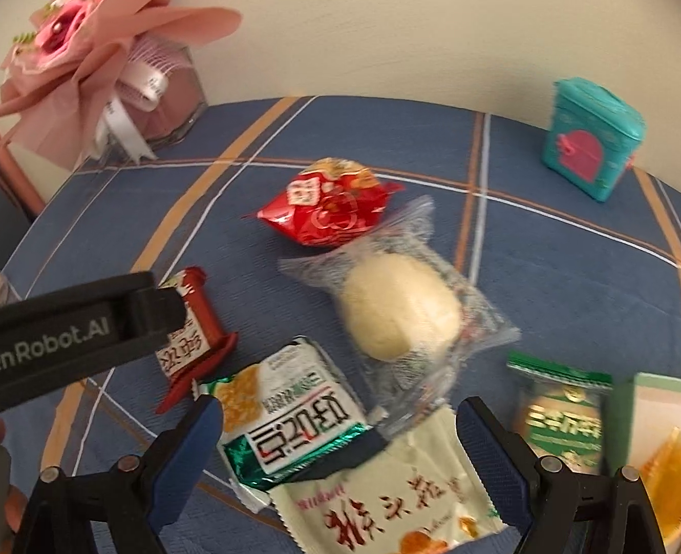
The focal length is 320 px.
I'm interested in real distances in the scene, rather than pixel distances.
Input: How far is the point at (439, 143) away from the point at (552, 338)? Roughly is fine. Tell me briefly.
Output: Estimated: 19 cm.
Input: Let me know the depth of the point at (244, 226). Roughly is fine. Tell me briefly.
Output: Looks like 22 cm.
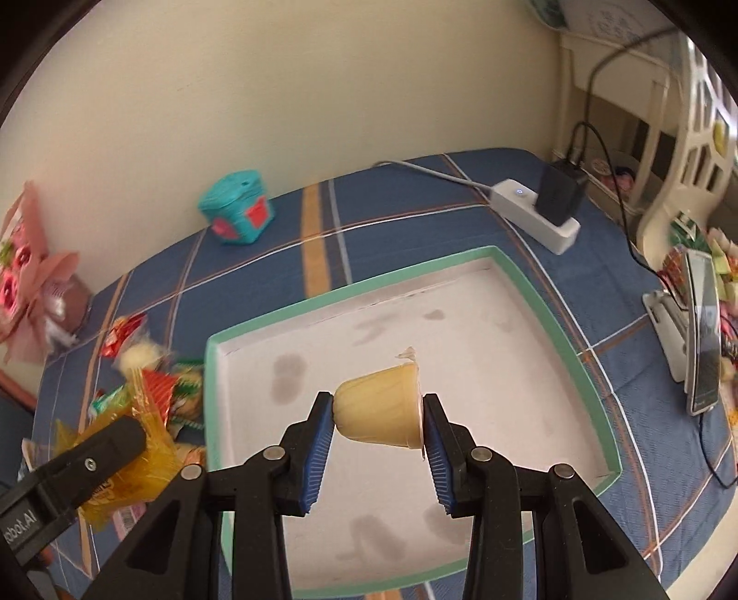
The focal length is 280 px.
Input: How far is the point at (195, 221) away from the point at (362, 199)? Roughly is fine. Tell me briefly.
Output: Estimated: 30 cm.
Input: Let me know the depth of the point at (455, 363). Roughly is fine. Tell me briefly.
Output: Looks like 22 cm.
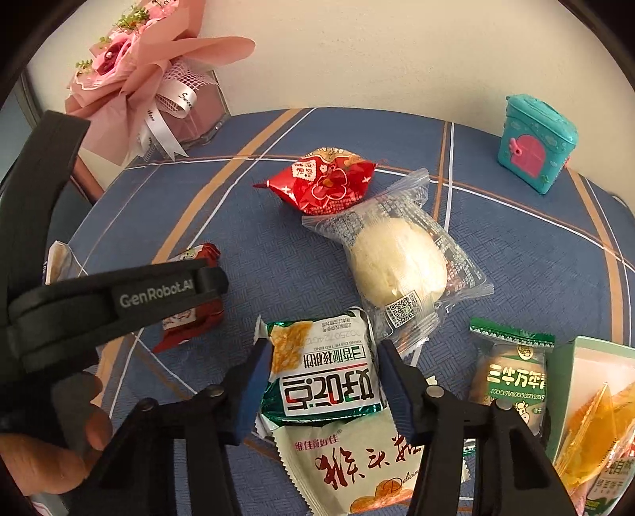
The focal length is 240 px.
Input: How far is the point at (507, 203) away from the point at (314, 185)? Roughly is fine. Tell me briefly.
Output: Estimated: 17 cm.
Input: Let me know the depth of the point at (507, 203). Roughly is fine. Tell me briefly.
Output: Looks like 16 cm.
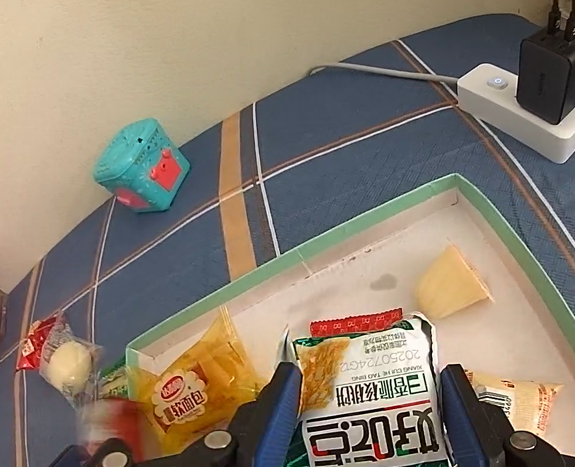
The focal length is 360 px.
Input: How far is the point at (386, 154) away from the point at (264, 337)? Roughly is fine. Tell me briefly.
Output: Estimated: 18 cm.
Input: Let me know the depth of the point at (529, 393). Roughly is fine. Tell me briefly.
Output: Looks like 13 cm.
